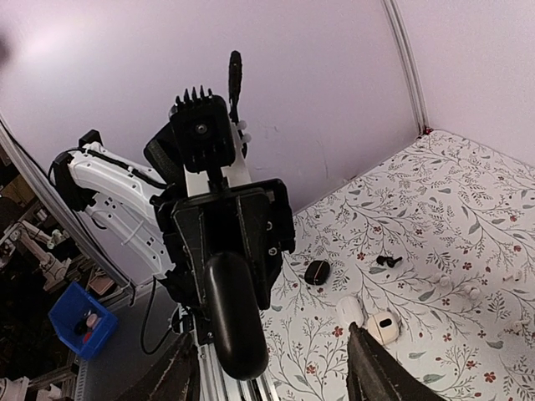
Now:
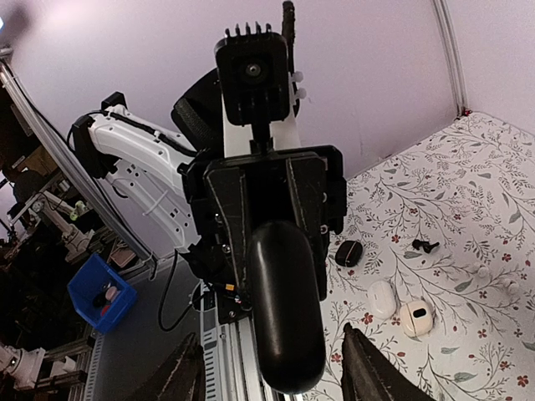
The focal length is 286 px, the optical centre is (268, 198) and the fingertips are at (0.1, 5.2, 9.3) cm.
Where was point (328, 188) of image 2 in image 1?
[276, 216]
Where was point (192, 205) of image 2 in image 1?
[164, 239]
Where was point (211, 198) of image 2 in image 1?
[178, 233]
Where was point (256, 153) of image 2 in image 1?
[213, 191]
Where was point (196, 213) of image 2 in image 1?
[168, 245]
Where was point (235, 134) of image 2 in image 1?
[194, 177]
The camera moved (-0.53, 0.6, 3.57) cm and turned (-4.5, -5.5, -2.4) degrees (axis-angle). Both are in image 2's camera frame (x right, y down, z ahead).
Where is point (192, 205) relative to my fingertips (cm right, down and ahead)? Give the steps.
In image 1: (164, 239)
Lens distortion: small
Without the rotation = (164, 239) rotated by (4.5, 5.5, 2.4) degrees = (194, 212)
Shift in y = 212 − 205 = 7 px, too small to triangulate
Estimated depth ≈ 18.1 cm
Right of the camera = (x − centre x) × depth ÷ focal length = (192 − 268) × 18.1 ÷ 286 = -4.8 cm
Down from the camera = (y − centre y) × depth ÷ focal length = (205 − 198) × 18.1 ÷ 286 = 0.4 cm
From the fingertips = (right, down, depth) − fingertips = (-4.8, 0.4, 18.1) − (0.1, 5.2, 9.3) = (-4.9, -4.8, 8.8) cm
Between the fingers? no
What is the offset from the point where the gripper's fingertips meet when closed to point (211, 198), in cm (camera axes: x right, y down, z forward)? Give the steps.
In image 1: (178, 233)
Lens distortion: small
Without the rotation = (178, 233) rotated by (4.5, 5.5, 2.4) degrees = (207, 207)
Shift in y = 207 − 198 = 9 px, too small to triangulate
Estimated depth ≈ 15.1 cm
Right of the camera = (x − centre x) × depth ÷ focal length = (211 − 268) × 15.1 ÷ 286 = -3.0 cm
Down from the camera = (y − centre y) × depth ÷ focal length = (198 − 198) × 15.1 ÷ 286 = 0.0 cm
From the fingertips = (right, down, depth) − fingertips = (-3.0, 0.0, 15.1) − (0.1, 5.2, 9.3) = (-3.1, -5.2, 5.8) cm
Between the fingers? no
